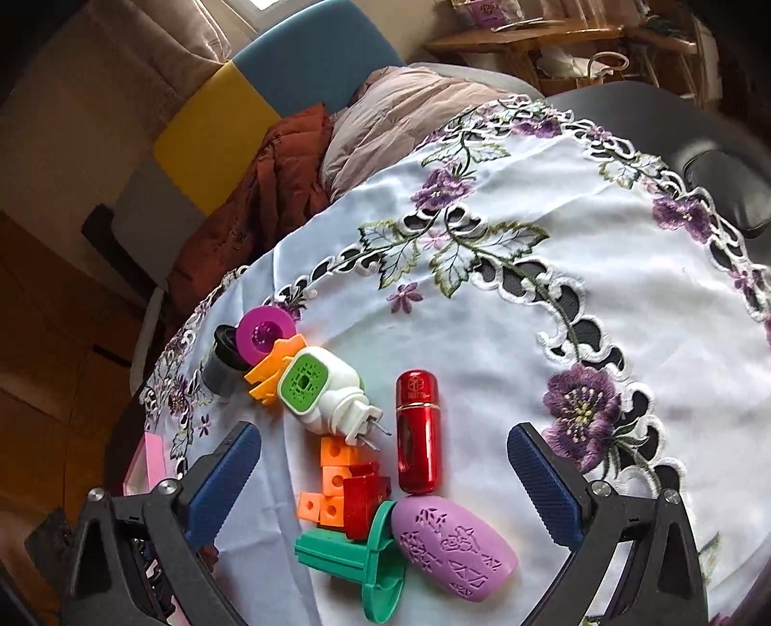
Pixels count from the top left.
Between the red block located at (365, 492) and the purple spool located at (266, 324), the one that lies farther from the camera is the purple spool.
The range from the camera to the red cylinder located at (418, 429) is 15.5 cm.
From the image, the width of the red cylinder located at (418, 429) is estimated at 2.5 cm.
